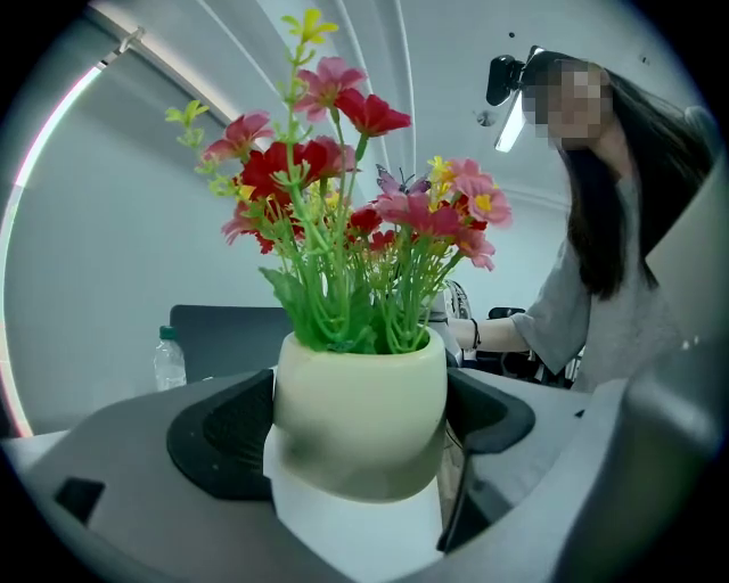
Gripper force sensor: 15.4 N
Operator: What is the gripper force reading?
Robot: The gripper force sensor reads 15.4 N.
Operator: Which is closer to the camera if you compare the surface at [218, 219] and the surface at [522, 286]? Tell me briefly.
Robot: The surface at [218, 219], by the look of it.
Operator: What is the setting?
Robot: It's an indoor room with pale walls and bright strip lighting.
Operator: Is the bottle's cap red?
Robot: No, it's green.
Operator: Could you estimate how far the surface at [521, 273] is from the camera? Report lengths in cm. Tell me briefly.
Robot: 181.2 cm.
Operator: Measured from the camera, is the surface at [482, 287] farther than the pot at pixel [359, 416]? Return a boolean.
Robot: True
Operator: So how far away from us is the surface at [436, 421] in this picture? Report lengths in cm. Tell me briefly.
Robot: Somewhere near 6.1 cm.
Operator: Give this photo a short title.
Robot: Gripper Around a Pot of Flowers
